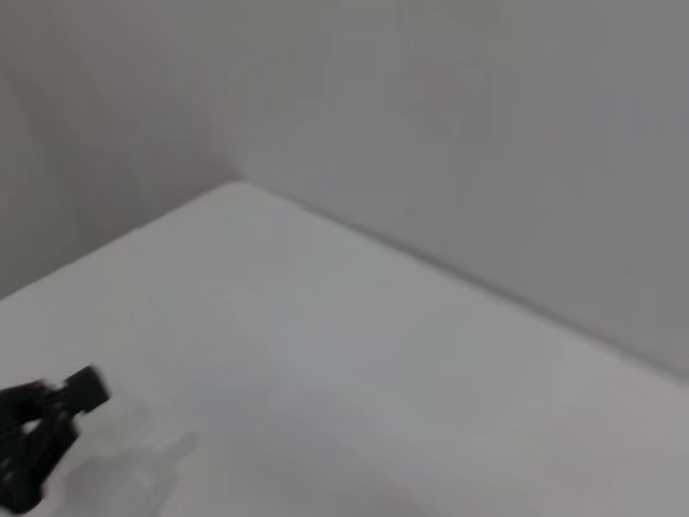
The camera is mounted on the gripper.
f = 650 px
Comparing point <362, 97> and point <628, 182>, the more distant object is point <362, 97>.
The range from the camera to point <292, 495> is 40 cm.
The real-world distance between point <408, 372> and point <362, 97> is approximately 21 cm.
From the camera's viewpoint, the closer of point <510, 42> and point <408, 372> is point <510, 42>.
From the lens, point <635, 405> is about 41 cm away.
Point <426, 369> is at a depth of 46 cm.
